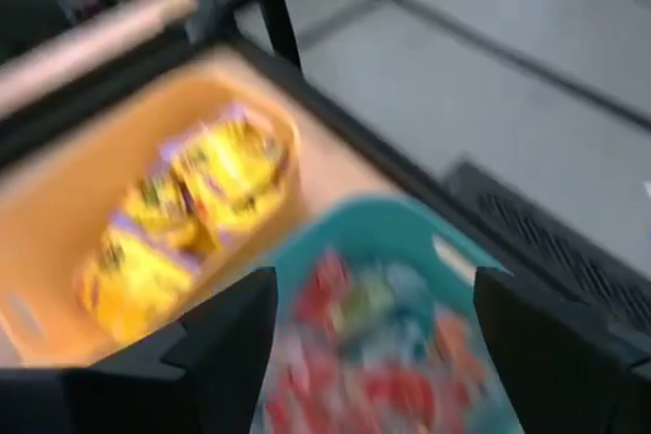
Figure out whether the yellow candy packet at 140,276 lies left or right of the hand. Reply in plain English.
In the photo, the yellow candy packet at 140,276 is found to the left of the gripper.

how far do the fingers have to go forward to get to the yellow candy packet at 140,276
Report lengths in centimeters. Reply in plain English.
In the pointing direction, the distance still to close between the jaws and the yellow candy packet at 140,276 is 15.2 centimeters.

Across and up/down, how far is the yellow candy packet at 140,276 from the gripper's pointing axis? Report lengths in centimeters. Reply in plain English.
To line the gripper up with the yellow candy packet at 140,276 in its own frame, it should move 14.7 centimeters left and 8.7 centimeters down.

